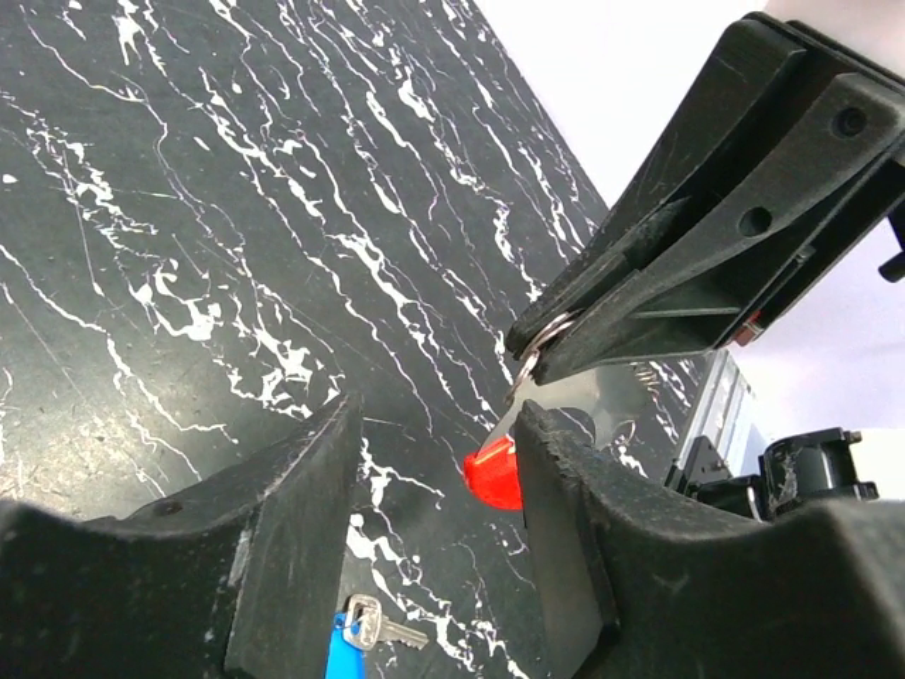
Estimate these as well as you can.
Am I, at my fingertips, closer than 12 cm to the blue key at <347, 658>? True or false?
false
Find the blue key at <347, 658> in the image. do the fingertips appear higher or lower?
higher
